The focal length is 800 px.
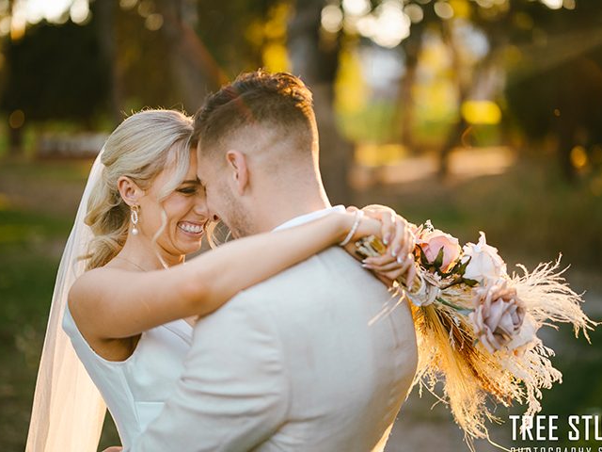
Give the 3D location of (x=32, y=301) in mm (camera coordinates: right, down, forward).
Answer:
(-3622, 1021, 10786)

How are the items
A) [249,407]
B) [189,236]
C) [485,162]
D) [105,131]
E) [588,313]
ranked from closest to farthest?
[249,407]
[189,236]
[588,313]
[485,162]
[105,131]

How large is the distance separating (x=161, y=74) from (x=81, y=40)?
9128mm

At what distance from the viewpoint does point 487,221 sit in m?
14.7

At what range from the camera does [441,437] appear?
270 inches

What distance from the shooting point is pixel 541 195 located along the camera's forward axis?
13.9 metres

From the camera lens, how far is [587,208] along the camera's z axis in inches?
512

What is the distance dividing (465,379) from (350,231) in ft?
2.61

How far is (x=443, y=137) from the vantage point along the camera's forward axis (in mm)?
39053

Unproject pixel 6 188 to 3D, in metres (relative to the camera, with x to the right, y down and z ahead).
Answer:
(-9.50, -1.20, 25.75)

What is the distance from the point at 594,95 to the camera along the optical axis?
1391cm

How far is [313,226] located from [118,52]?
59.8ft

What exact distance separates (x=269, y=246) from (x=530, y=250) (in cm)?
1209

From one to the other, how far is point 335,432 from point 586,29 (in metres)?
12.7

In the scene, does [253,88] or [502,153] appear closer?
[253,88]

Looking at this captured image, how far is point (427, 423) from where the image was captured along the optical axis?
7.18 m

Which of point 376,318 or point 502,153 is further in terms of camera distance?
point 502,153

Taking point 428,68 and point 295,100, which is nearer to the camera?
point 295,100

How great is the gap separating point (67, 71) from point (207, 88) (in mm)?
20325

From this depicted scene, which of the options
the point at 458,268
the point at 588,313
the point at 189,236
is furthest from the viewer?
the point at 588,313

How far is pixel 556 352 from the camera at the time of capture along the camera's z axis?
8.78 metres

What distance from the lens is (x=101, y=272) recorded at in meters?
2.61

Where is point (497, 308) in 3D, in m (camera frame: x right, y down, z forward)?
(0.57, 0.24, 2.36)
